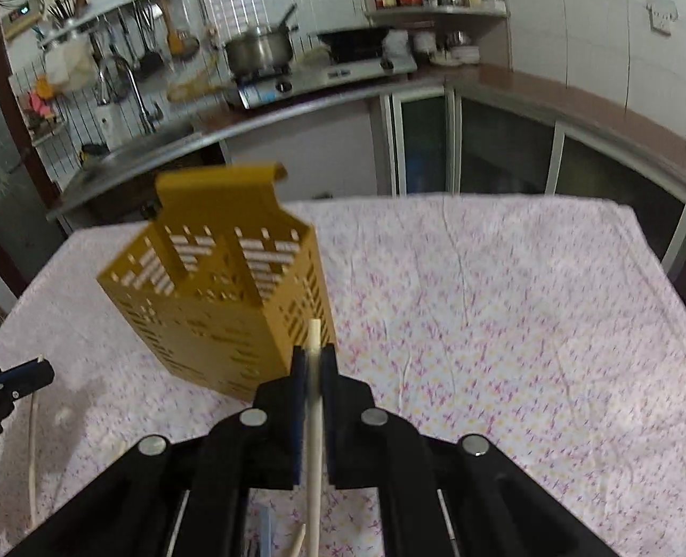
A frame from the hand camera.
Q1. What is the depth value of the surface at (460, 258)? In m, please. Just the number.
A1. 0.346

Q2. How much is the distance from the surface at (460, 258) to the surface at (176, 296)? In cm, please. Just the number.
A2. 28.7

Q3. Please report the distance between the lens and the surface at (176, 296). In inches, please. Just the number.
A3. 6.7

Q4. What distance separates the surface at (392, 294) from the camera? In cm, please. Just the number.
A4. 32.4

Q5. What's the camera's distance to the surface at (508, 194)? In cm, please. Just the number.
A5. 119.1

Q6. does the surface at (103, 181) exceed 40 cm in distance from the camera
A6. Yes

